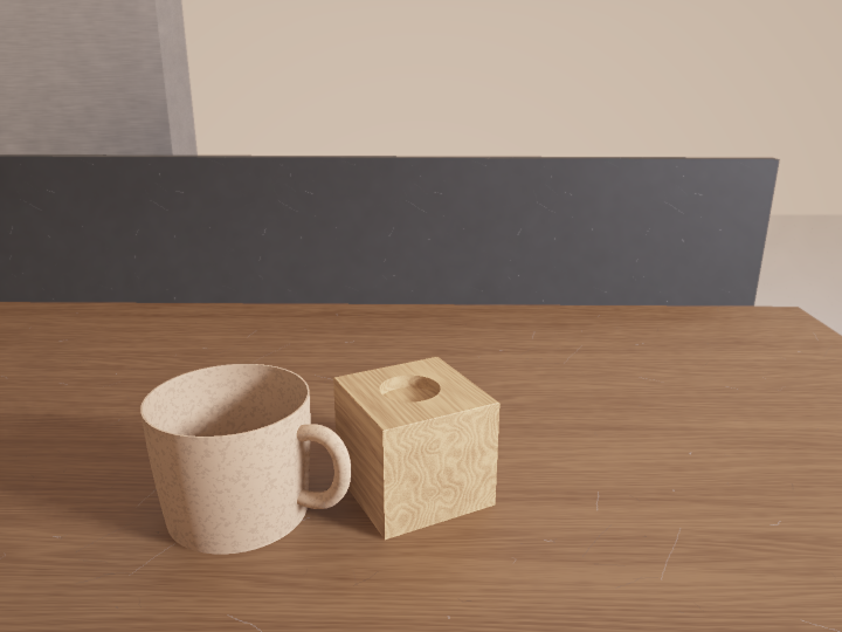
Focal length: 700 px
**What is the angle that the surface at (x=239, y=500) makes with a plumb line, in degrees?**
around 4 degrees

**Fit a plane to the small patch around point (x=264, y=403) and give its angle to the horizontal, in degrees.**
around 87 degrees

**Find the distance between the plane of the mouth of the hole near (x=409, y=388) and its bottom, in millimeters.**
around 9 mm

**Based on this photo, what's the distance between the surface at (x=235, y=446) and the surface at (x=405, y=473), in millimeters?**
around 99 mm

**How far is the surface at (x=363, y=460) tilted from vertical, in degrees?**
around 0 degrees

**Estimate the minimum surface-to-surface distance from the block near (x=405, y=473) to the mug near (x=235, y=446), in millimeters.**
around 14 mm

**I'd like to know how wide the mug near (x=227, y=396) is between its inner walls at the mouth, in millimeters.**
around 96 mm

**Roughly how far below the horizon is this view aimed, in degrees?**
around 20 degrees

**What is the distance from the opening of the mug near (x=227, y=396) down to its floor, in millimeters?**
around 72 mm

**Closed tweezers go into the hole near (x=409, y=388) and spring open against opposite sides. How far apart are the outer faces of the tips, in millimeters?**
around 39 mm

